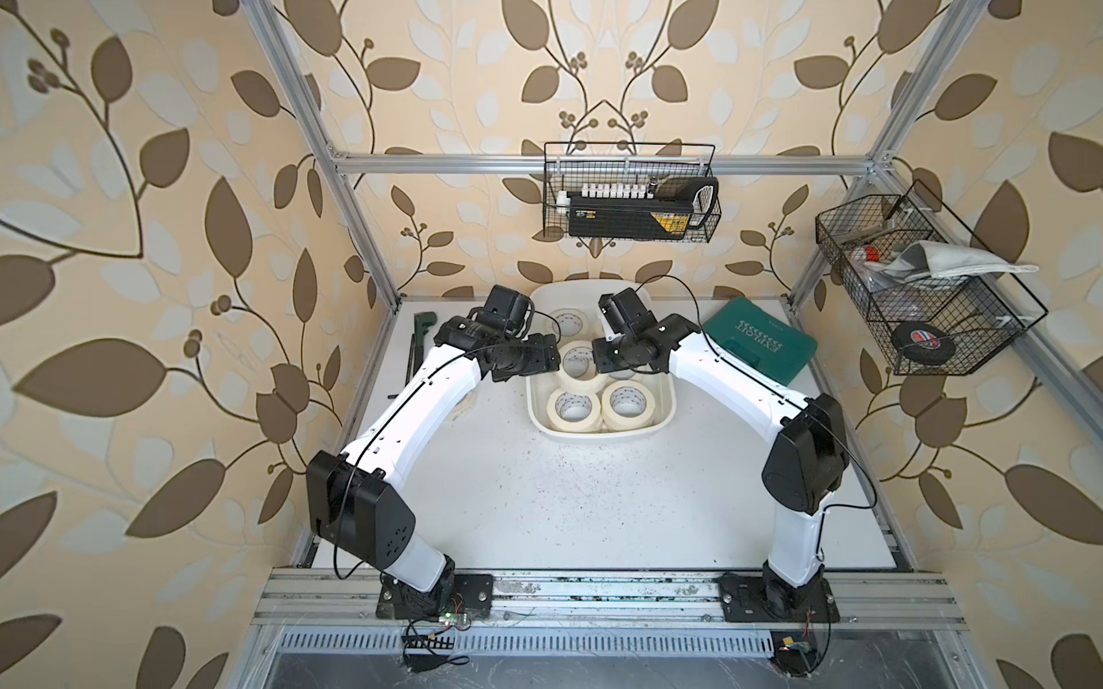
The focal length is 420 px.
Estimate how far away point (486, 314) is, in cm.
62.1
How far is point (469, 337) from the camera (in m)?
0.56
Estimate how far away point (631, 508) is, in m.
0.86
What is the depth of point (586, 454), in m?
0.93
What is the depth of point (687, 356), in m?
0.59
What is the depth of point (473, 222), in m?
1.07
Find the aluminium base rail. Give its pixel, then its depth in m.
(314, 593), 0.769 m
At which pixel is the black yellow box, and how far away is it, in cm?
(671, 211), 84.7 cm
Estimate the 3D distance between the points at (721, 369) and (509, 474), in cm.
53.3
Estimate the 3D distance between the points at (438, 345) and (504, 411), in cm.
48.2
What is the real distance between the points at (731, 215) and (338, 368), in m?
1.03
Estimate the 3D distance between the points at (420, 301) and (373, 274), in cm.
14.7
